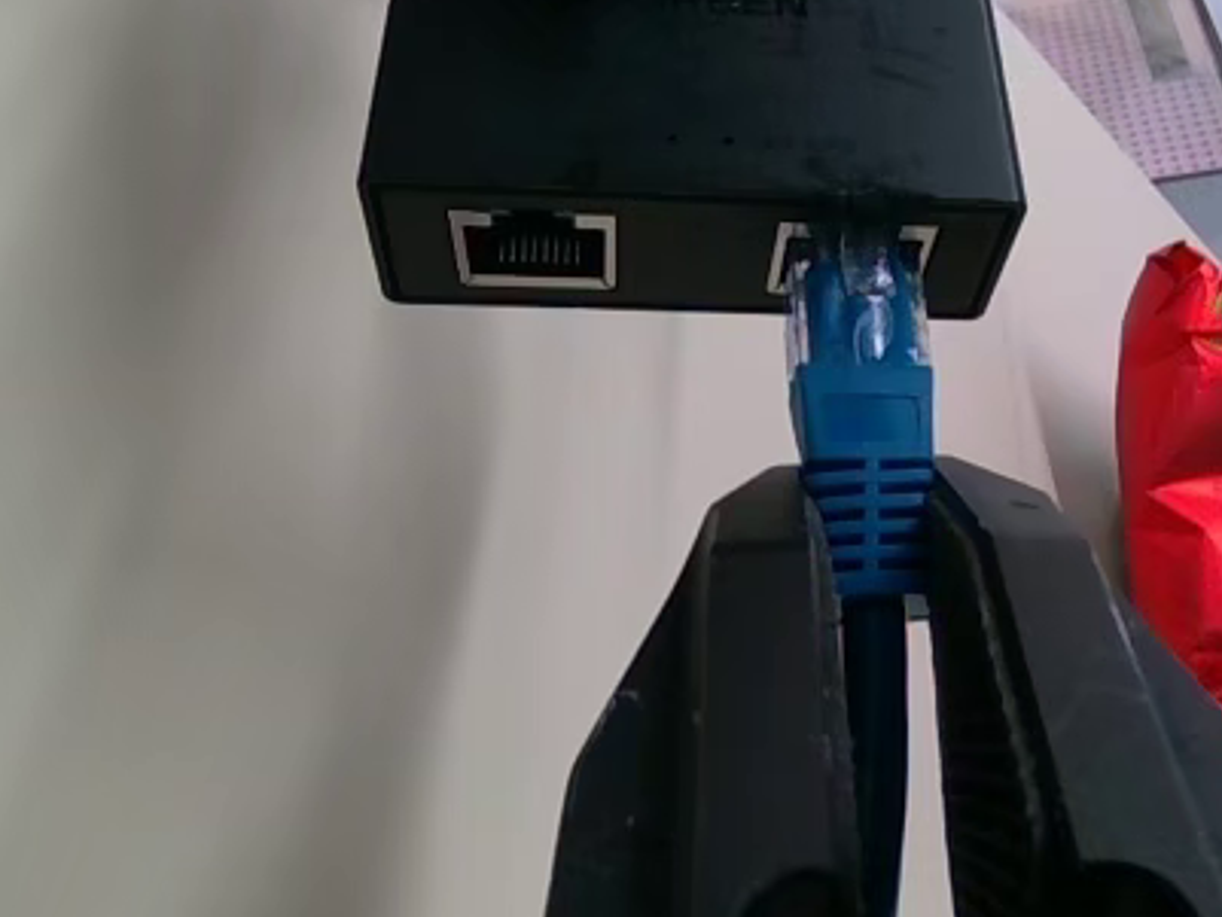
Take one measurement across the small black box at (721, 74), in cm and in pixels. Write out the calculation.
Real size ≈ 6.3 cm
Edges: (379, 65), (1001, 83)
Size in pixels = √((1001 − 379)² + (83 − 65)²) = 622 px
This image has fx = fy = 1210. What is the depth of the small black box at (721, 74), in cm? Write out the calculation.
Depth = focal length × real size ÷ size in pixels = 1210 × 6.3 ÷ 622 = 12.3 cm
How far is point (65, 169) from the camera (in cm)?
19.7
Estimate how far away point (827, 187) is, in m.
0.116
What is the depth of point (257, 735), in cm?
17.3
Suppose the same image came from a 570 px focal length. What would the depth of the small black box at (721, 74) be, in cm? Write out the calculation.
Depth = focal length × real size ÷ size in pixels = 570 × 6.3 ÷ 622 = 5.8 cm
